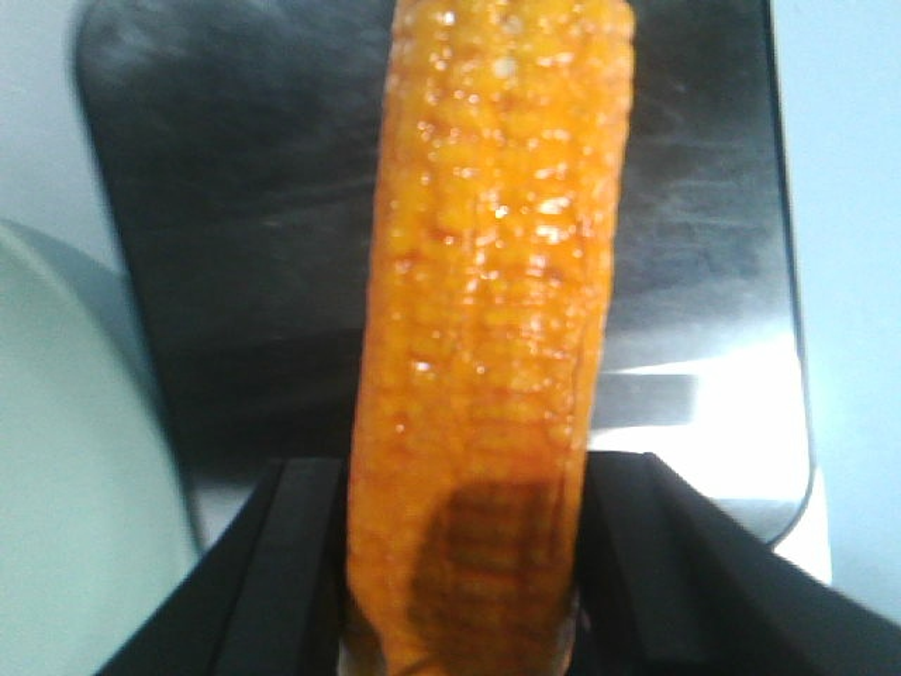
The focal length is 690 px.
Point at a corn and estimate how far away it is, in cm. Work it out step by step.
Pixel: (508, 95)
Opposite edges: (366, 326), (601, 348)
Size in the image = sqrt((601 - 366)^2 + (348 - 326)^2) = 236 px
Physical size ≈ 3.1 cm
Depth = focal length * physical size / size in the image = 690 * 3.1 / 236 = 9.1 cm
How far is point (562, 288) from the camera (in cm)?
8.8
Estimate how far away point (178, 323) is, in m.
0.151
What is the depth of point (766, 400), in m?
0.145
